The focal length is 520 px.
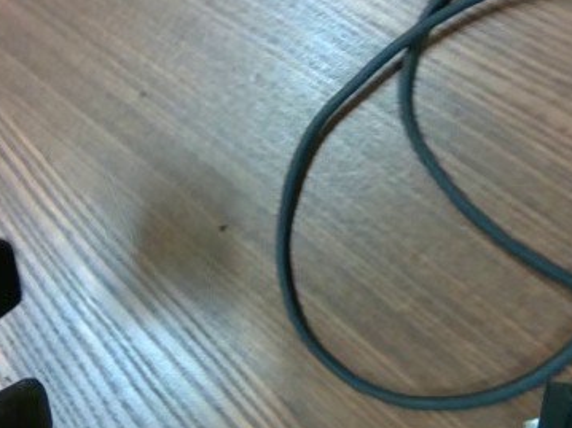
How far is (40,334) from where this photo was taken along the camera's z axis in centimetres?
23.1

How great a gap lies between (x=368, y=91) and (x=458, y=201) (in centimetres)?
4.9

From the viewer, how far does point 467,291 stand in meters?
0.161

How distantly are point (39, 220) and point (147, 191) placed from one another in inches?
2.41

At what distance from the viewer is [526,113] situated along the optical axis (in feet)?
0.519

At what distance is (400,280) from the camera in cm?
17.0

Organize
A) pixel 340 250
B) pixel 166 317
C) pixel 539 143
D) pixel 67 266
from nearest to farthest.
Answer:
pixel 539 143
pixel 340 250
pixel 166 317
pixel 67 266

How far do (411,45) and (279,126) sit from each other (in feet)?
0.178

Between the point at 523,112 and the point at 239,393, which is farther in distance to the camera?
the point at 239,393

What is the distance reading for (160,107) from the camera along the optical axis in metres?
0.215

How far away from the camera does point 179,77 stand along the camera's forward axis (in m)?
0.212

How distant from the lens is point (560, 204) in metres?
0.152

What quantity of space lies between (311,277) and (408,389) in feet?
0.161

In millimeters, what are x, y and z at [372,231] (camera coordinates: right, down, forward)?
(29, 6, 175)

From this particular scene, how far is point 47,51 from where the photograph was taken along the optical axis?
0.802 ft

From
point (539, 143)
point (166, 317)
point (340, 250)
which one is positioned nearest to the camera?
point (539, 143)

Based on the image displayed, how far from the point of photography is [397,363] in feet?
0.551

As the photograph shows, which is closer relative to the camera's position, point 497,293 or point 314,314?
point 497,293

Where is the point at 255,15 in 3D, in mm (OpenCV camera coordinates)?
(-11, -77, 200)

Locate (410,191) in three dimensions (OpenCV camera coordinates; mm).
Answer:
(41, -7, 171)

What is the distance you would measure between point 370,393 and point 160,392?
0.085m

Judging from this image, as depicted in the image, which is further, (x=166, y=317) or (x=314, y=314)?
(x=166, y=317)

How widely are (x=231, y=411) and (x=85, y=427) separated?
7.1cm
